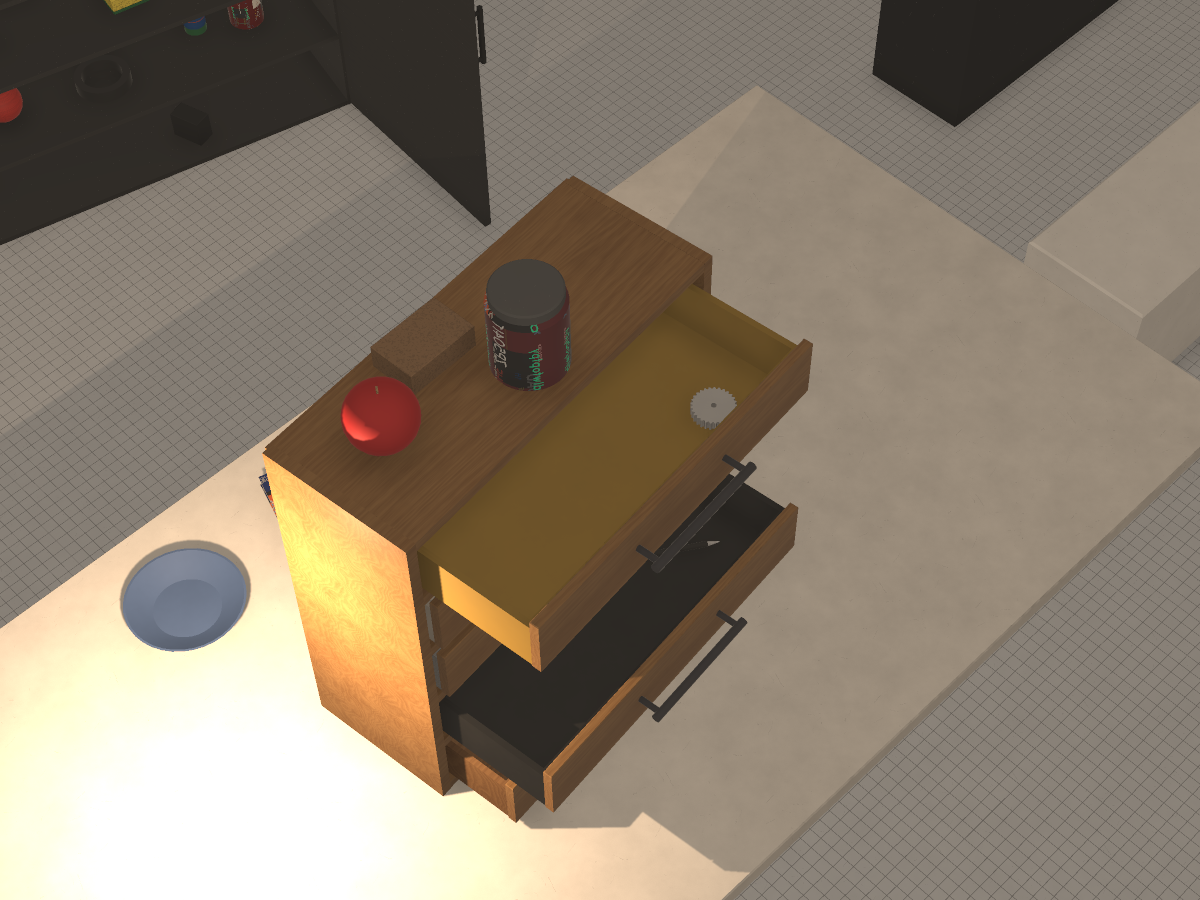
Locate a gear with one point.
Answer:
(711, 407)

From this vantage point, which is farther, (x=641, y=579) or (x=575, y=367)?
(x=641, y=579)

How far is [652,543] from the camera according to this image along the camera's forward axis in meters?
2.165

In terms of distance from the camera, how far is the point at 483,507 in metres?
2.219

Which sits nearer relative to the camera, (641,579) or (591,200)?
(591,200)

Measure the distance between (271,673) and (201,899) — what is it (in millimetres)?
308

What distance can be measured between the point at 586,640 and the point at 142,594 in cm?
59.5

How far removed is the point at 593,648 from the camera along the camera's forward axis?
2.465 meters

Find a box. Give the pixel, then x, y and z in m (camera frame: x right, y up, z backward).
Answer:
[423,345], at (-0.186, 0.110, -2.186)

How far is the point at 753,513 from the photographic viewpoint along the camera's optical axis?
2545 millimetres

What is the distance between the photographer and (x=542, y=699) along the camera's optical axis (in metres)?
2.424

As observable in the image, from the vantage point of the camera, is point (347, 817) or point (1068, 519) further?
point (1068, 519)

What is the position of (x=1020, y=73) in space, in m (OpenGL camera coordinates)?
(0.835, 0.747, -4.113)

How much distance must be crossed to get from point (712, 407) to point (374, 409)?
0.403 m

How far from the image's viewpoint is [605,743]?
235.9cm

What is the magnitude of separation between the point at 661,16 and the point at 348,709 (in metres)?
2.162

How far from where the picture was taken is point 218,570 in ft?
8.737

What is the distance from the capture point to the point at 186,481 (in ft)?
11.640

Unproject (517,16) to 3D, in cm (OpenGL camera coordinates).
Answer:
(-16.9, 88.9, -425.1)
